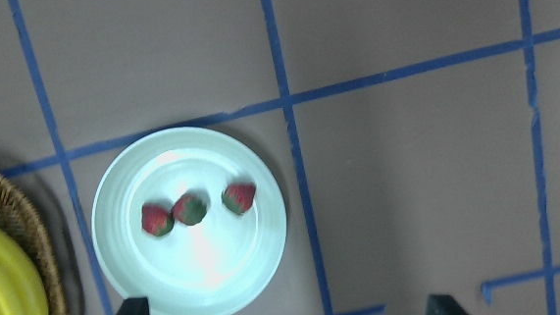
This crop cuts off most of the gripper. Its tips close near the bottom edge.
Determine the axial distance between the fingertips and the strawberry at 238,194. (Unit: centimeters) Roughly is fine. 29
